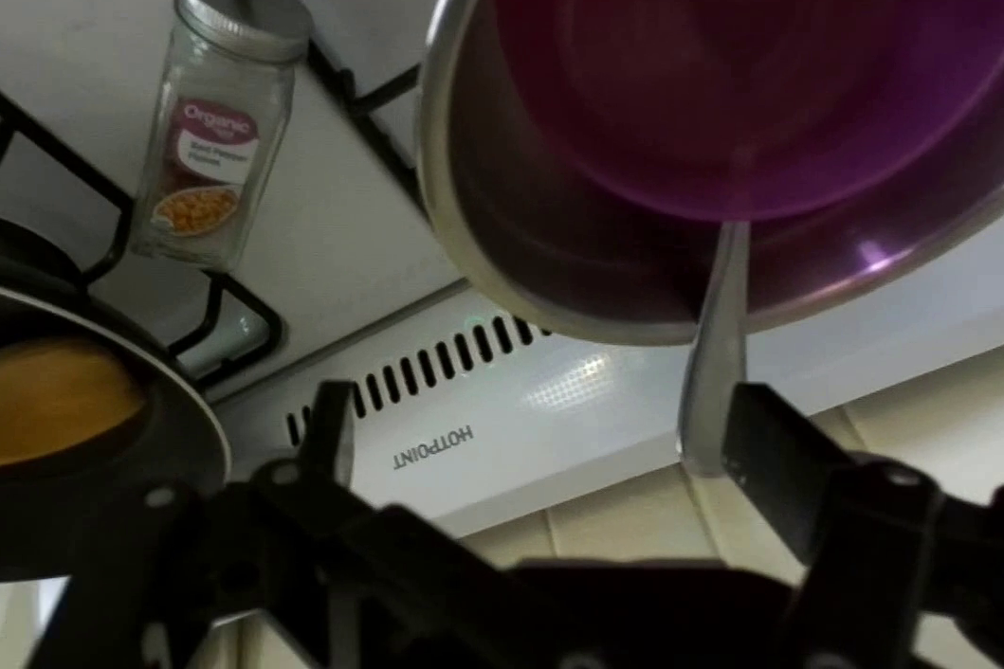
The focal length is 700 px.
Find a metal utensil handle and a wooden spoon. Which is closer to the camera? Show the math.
Metal utensil handle: at (716, 356), depth ≈ 21.3 cm
Wooden spoon: at (31, 394), depth ≈ 32.3 cm
Depths: 21.3 < 32.3
Closer: metal utensil handle
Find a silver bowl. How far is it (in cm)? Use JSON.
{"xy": [515, 209], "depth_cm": 20.4}
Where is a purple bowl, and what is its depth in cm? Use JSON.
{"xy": [724, 91], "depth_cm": 19.9}
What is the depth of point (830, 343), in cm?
31.1
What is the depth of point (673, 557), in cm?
36.7
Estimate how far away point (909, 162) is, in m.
0.200
